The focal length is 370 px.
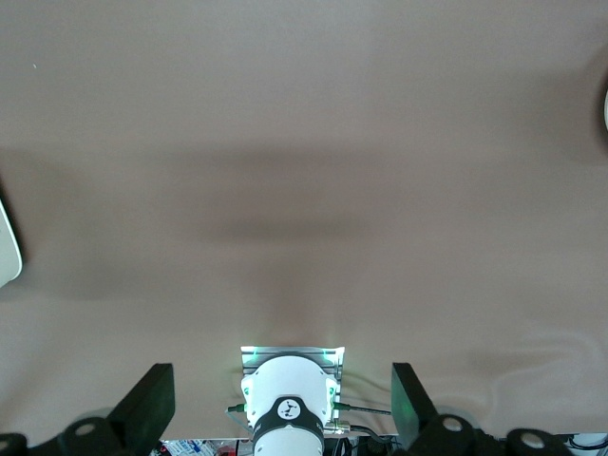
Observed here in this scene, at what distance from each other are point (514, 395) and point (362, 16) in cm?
78.5

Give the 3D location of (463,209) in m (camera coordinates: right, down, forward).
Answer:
(0.248, -0.036, 0.582)

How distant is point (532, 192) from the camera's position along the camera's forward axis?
22.58 inches

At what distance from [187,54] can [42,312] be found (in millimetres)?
507

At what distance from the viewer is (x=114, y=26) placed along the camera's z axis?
456 mm

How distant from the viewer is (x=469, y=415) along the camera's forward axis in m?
0.79

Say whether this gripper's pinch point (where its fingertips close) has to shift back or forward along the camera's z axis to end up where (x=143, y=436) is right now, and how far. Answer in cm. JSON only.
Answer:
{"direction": "back", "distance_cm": 4.2}

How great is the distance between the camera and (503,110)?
0.52 meters

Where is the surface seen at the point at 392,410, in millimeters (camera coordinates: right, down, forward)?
(34, 72, 147)

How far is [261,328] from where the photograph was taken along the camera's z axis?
2.196ft

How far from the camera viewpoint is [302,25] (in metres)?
0.46

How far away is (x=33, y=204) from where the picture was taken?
550 mm

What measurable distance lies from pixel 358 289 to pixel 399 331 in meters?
0.13

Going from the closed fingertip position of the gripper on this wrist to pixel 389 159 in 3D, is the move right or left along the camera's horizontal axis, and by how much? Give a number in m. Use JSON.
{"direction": "right", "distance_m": 0.131}

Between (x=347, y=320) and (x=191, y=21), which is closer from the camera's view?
(x=191, y=21)

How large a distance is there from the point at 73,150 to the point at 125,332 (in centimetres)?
32.9

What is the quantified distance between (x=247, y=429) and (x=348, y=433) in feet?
0.71

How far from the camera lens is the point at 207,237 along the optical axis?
0.58 meters

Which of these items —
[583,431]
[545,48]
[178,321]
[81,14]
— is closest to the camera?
[81,14]

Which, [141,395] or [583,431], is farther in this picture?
[583,431]

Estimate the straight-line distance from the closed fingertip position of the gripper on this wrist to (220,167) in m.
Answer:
0.42

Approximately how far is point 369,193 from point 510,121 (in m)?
0.23

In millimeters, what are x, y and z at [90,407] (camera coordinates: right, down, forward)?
(-439, 356, 741)

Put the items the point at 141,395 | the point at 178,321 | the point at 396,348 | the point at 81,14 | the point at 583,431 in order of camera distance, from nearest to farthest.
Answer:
the point at 141,395 < the point at 81,14 < the point at 178,321 < the point at 396,348 < the point at 583,431

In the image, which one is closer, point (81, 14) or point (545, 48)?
point (81, 14)

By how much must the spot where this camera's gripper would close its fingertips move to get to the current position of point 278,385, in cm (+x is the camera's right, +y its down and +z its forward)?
(-4.0, 20.9, 48.7)

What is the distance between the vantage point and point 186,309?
64.5 centimetres
